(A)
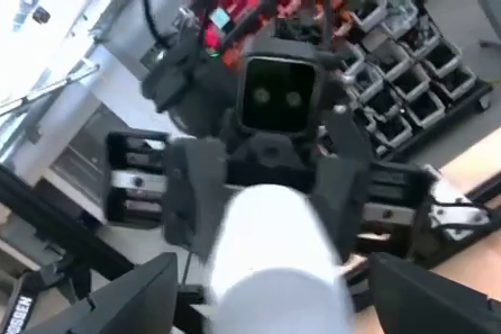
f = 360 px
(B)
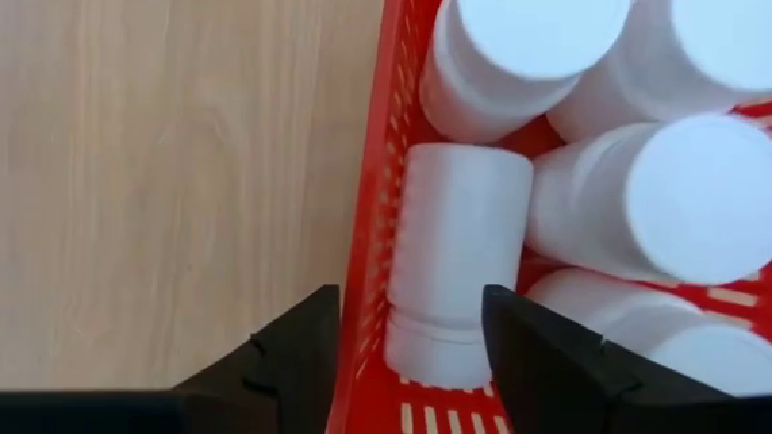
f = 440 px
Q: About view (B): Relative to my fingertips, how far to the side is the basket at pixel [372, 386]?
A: left by 0.9 centimetres
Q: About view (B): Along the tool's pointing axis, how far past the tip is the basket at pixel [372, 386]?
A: approximately 0.7 centimetres
